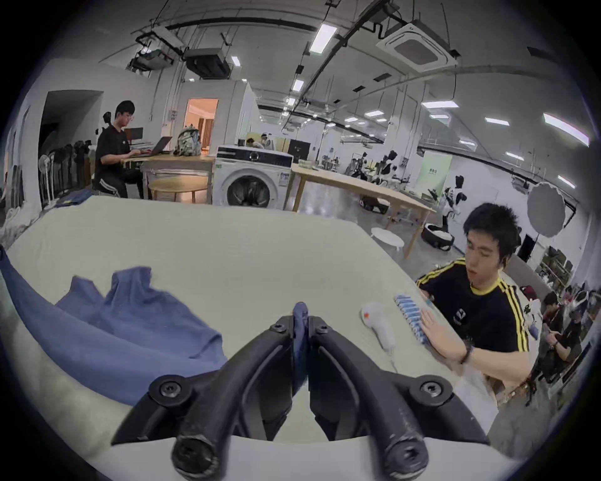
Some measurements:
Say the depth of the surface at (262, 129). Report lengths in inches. 271 inches.
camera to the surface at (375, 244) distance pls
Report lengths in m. 0.84 metres.
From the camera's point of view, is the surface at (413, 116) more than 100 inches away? Yes.
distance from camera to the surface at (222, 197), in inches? 52 inches.
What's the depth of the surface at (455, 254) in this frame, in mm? 2981 millimetres.
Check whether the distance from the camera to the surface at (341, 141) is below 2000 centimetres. Yes.
